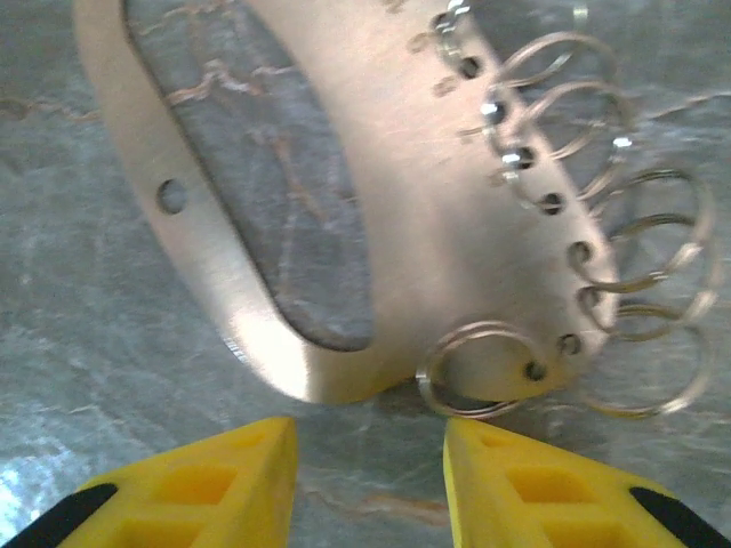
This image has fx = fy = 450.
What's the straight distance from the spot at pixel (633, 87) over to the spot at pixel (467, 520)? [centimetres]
8.2 cm
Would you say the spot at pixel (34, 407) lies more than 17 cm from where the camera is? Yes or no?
no
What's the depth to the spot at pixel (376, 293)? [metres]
0.094 m
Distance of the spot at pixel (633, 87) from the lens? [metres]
0.081 m
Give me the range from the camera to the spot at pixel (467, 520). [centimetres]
7.4 cm
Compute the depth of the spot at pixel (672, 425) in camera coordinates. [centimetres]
8.4 cm
